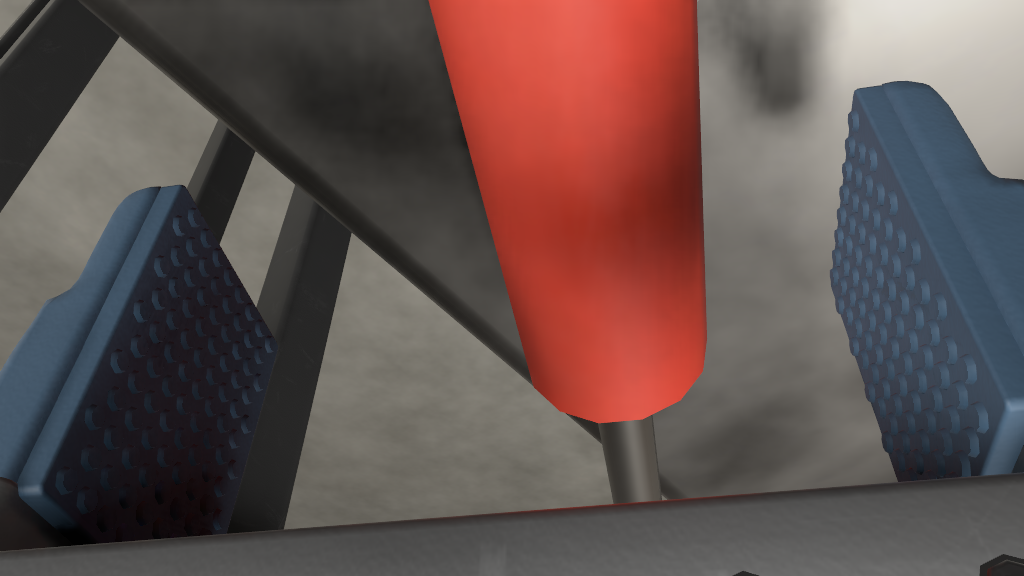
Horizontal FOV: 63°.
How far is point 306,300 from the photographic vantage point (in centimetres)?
37.6

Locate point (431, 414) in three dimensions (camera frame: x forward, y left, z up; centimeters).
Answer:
(172.2, 16.4, -25.8)

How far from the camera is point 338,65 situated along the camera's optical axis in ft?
0.469

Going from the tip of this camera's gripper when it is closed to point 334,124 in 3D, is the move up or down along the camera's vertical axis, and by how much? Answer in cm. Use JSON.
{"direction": "up", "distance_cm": 2.1}

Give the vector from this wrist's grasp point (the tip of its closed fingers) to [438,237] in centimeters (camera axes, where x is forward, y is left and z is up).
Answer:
(4.0, 1.7, 0.2)

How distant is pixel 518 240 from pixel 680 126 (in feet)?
0.096

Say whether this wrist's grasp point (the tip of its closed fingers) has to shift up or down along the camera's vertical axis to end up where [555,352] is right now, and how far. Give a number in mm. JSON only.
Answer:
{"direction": "down", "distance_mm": 19}

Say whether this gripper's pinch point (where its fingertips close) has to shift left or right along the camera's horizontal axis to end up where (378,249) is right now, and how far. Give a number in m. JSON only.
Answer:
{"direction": "left", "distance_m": 0.029}

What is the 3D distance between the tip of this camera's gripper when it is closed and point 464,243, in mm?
42

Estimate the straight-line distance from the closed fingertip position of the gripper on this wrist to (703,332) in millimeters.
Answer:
45

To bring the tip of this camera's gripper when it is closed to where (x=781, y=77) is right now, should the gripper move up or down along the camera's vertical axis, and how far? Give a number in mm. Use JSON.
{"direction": "up", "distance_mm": 28}

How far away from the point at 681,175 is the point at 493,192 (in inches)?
1.09

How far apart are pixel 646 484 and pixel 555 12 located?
0.413 ft

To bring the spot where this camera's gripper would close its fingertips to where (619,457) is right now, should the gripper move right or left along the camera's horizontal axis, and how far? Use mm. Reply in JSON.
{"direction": "right", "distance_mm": 22}

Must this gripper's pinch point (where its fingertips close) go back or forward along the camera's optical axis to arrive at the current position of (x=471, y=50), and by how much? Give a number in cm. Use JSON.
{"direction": "back", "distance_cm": 2.6}

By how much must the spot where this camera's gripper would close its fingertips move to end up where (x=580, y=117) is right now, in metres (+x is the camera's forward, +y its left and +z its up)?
(-0.023, -0.007, 0.014)

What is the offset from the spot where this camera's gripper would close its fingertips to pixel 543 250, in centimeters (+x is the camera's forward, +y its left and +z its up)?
(-0.4, -0.3, -0.3)

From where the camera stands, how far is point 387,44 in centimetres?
14.0

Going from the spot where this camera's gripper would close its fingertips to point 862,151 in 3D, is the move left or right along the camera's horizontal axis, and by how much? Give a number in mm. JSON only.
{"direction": "right", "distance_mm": 44}

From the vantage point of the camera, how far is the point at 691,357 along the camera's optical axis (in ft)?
0.500
